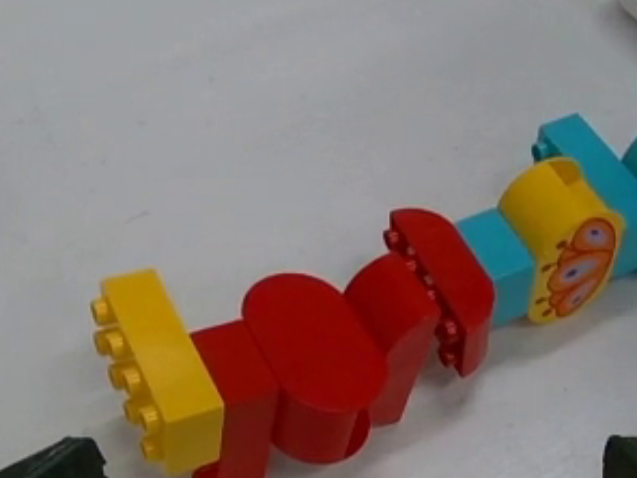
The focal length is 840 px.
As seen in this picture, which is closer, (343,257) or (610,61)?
(343,257)

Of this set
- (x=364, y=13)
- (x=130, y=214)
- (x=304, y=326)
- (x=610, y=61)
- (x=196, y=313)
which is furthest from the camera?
(x=364, y=13)

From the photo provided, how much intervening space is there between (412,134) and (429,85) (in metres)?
0.038

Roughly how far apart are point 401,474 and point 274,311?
7.9cm

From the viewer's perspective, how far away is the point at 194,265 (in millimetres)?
382

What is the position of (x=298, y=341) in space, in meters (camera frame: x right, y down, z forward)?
(-0.007, 0.034, 0.281)

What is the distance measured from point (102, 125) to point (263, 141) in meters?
0.085

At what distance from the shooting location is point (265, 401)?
10.56 inches

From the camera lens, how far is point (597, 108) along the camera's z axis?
0.428m

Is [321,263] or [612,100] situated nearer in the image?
[321,263]

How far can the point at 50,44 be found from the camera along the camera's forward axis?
0.498 m

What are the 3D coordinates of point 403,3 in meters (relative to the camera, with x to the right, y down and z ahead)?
(0.049, -0.132, 0.498)

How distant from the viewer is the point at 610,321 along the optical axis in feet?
1.125

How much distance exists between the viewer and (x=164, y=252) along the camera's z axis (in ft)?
1.275

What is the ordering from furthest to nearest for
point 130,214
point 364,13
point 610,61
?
point 364,13, point 610,61, point 130,214

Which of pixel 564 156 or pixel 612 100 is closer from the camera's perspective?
pixel 564 156

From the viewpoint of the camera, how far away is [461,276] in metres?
0.306

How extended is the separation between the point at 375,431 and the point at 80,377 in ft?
0.407

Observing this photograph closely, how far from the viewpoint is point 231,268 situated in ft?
1.245

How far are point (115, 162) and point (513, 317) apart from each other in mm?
215

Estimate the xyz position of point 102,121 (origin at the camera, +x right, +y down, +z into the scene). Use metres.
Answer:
(-0.110, -0.058, 0.451)

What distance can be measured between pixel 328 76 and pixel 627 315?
0.205 metres

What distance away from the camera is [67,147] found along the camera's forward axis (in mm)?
441
